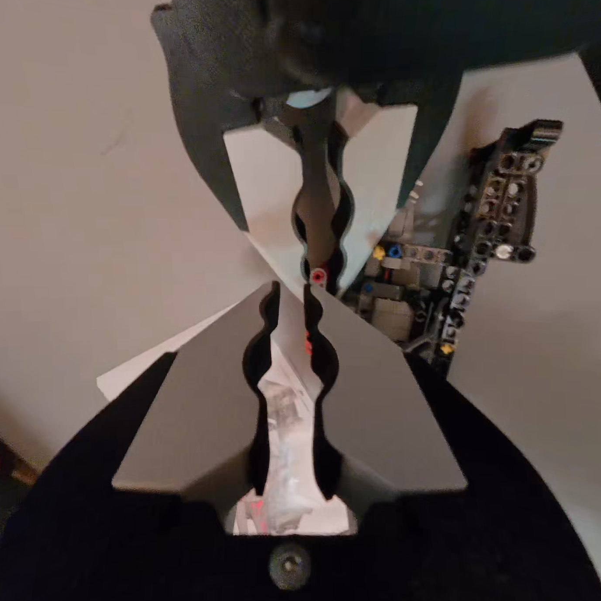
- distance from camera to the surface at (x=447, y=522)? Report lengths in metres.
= 0.057
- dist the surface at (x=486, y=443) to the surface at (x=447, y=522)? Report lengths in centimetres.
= 2.1
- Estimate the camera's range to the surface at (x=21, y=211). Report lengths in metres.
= 0.216
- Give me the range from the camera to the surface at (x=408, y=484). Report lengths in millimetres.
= 63
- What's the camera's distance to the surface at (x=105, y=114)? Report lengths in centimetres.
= 20.2
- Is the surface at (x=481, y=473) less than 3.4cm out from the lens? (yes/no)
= no
